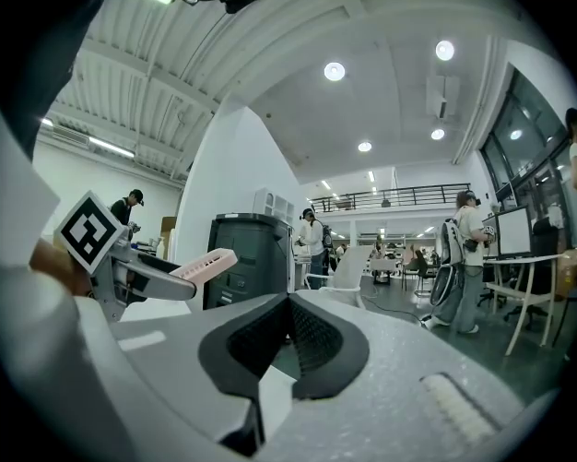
depth reading for pixel (304, 145) (m): 5.26
pixel (248, 159) z distance from camera (m): 2.36
distance camera to pixel (347, 161) (m): 5.54
pixel (260, 208) distance from pixel (347, 161) (m): 5.11
